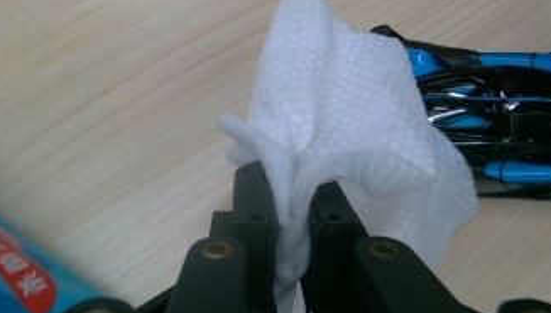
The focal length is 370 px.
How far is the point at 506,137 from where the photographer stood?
0.156 m

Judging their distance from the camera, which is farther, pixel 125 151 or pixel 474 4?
pixel 474 4

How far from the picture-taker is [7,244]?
0.120m

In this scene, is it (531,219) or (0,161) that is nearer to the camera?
(0,161)

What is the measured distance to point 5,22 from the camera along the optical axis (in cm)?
17.7

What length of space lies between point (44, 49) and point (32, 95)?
0.084 ft

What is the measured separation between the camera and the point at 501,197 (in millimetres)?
176

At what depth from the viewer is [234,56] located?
0.613ft

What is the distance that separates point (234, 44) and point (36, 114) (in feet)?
0.332

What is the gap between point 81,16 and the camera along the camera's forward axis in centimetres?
18.4

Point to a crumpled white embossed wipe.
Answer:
(347, 109)

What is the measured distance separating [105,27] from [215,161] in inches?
3.63

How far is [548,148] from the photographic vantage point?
6.25 inches

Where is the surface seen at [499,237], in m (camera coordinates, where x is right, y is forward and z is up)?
(0.100, 0.172, -0.037)

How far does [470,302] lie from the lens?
6.31 inches

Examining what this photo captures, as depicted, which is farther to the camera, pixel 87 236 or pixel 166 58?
pixel 166 58

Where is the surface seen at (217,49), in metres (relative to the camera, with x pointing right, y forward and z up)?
(-0.030, 0.187, 0.054)

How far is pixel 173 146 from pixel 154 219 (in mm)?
34
